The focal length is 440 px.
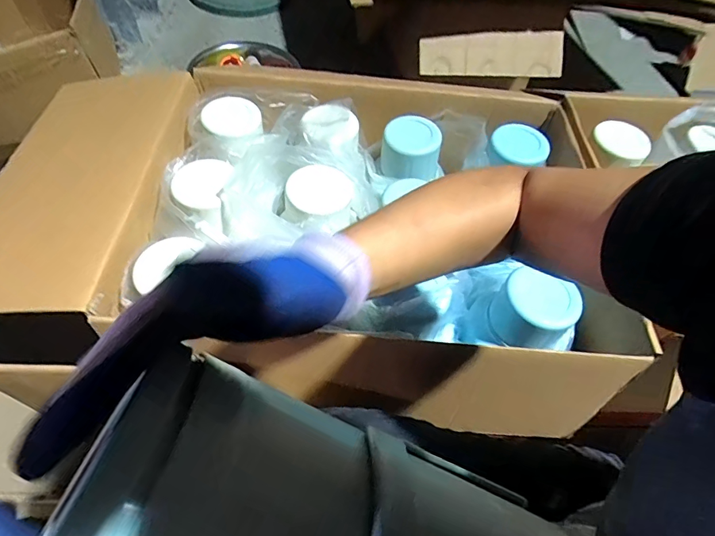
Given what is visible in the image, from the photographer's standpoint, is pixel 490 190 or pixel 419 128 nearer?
pixel 490 190

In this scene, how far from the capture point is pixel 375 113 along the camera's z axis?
93.6cm

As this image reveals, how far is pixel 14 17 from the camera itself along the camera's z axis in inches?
55.78

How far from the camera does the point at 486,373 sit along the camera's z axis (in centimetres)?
56.4

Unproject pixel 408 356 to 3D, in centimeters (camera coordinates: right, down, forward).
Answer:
(6.8, 11.7, 57.8)

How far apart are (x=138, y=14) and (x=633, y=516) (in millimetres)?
2049

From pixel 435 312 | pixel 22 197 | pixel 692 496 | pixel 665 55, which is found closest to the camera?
pixel 692 496

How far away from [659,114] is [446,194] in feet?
2.75

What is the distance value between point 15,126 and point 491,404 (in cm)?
123.6

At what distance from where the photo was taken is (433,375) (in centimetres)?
59.9

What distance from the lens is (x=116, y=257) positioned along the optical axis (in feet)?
1.89

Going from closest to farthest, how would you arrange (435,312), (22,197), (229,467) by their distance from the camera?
(229,467), (435,312), (22,197)

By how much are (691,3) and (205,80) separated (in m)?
1.66

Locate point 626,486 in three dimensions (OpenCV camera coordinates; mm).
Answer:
(161, 130, 261)

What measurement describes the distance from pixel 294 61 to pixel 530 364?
4.362 ft

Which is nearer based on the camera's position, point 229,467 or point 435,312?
point 229,467

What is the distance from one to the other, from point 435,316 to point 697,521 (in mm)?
378

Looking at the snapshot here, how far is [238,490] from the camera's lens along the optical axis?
17.9 cm

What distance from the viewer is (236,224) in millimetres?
646

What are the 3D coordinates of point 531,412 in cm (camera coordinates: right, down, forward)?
(24.8, 20.6, 62.4)

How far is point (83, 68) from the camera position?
1.05 metres

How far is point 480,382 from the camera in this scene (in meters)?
0.58

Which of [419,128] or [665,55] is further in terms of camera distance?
[665,55]
